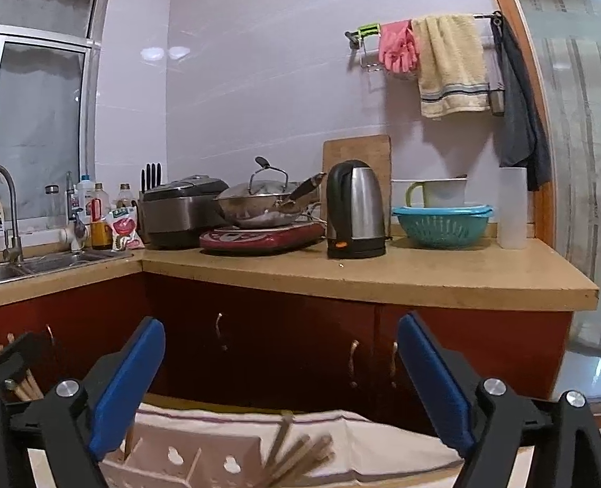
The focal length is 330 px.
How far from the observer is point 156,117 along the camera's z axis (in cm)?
155.8

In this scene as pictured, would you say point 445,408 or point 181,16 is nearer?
point 445,408

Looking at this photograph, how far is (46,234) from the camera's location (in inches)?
41.83

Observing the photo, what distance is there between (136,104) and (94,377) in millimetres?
1759

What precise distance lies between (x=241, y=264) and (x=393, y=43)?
0.833 meters

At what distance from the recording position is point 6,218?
92.4 cm

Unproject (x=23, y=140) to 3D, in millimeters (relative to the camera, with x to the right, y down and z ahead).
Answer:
(-1286, -474, 1038)

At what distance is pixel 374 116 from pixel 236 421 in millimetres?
1027

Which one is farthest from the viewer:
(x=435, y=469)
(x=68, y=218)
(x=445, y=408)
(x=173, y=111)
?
(x=173, y=111)

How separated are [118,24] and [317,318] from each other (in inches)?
69.68

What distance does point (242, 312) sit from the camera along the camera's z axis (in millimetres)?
741

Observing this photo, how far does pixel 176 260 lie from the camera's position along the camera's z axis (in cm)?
86.4

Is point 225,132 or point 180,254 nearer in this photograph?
point 180,254

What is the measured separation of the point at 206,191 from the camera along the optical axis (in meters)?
1.086

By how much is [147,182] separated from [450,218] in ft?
3.722

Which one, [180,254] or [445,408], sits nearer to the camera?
[445,408]

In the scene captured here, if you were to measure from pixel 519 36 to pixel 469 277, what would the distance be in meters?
0.882

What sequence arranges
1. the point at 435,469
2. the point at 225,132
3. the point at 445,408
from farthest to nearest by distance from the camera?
the point at 225,132 > the point at 435,469 > the point at 445,408

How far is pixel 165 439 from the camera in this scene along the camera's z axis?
249mm

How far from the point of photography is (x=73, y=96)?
4.094 feet

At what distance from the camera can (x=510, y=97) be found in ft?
2.438

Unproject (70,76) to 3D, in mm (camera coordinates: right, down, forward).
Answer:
(-1196, -877, 1209)

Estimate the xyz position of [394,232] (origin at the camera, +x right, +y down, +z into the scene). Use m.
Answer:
(0.317, -0.036, 1.064)
